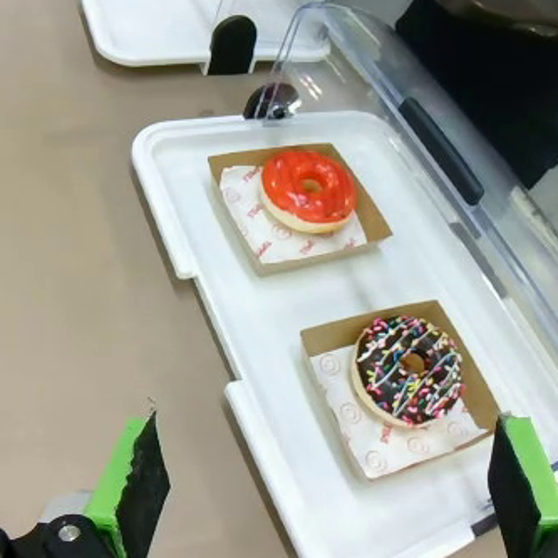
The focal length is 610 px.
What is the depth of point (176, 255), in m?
0.487
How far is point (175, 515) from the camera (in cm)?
38.8
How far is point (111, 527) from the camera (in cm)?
9.7
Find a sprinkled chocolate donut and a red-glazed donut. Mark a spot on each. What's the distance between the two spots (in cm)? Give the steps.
Sprinkled chocolate donut: at (408, 362), depth ~ 48.1 cm
Red-glazed donut: at (307, 190), depth ~ 57.0 cm
Offset across the image ~ 17.0 cm
Depth offset = 57.0 - 48.1 = 8.9 cm
Straight-line distance = sqrt(offset across the image**2 + depth offset**2) = sqrt(17.0**2 + 8.9**2) = 19.2 cm
